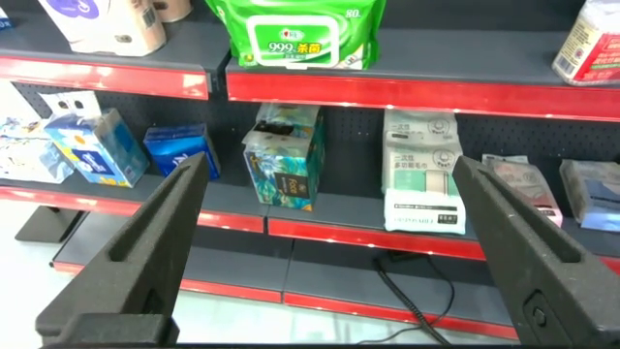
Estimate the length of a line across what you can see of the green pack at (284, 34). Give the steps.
Physical size: about 18.8 cm
Endpoints: (231, 34), (376, 34)
Apparent size = 376 - 231 = 145 px
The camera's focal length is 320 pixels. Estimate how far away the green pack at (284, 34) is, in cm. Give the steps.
Depth = focal length * physical size / apparent size = 320 * 18.8 / 145 = 41.5 cm
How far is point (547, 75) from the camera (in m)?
0.405
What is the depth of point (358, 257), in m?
1.042
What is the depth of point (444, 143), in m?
0.721
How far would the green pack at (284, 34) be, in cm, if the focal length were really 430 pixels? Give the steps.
Depth = focal length * physical size / apparent size = 430 * 18.8 / 145 = 55.8 cm
